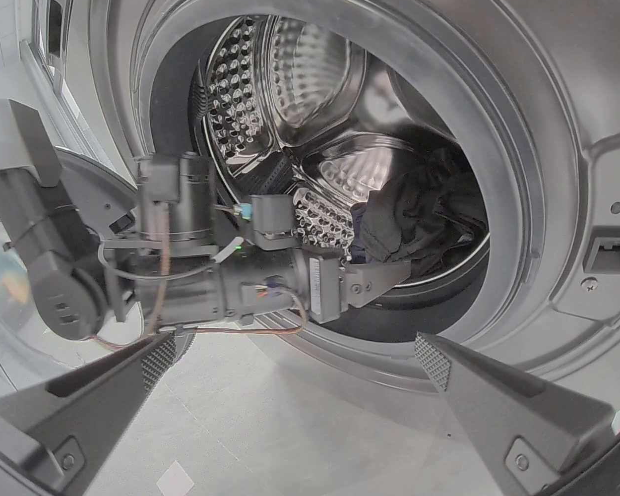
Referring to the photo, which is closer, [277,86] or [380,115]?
[380,115]

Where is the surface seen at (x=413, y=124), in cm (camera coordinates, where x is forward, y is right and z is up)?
(33.6, 15.5, 17.5)

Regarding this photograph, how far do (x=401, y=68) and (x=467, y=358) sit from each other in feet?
0.320

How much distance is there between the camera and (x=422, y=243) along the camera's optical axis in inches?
12.10

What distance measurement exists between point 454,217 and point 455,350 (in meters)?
0.231

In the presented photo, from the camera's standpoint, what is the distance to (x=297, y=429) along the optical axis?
0.494 m

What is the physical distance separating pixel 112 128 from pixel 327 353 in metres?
0.374

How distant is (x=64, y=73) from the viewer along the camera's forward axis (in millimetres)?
199

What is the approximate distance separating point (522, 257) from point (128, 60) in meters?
0.282

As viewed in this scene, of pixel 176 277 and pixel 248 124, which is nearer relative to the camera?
pixel 176 277

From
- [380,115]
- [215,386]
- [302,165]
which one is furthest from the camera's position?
[215,386]

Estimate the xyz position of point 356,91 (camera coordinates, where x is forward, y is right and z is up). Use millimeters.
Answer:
(339, 74, 231)

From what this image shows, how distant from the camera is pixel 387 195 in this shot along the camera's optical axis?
317 millimetres

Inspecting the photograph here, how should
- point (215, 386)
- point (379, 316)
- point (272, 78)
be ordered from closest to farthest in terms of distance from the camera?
point (379, 316), point (272, 78), point (215, 386)

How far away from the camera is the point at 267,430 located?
511 mm

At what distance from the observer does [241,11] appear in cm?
7.5

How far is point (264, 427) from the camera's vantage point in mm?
517

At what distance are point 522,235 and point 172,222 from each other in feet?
0.603

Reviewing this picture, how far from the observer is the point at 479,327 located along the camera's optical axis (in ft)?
0.472

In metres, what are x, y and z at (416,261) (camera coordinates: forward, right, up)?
(0.300, 0.127, -0.018)

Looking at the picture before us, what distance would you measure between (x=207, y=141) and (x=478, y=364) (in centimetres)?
31.3

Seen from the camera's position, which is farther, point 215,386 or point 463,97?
point 215,386

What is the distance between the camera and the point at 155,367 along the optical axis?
8.4 centimetres
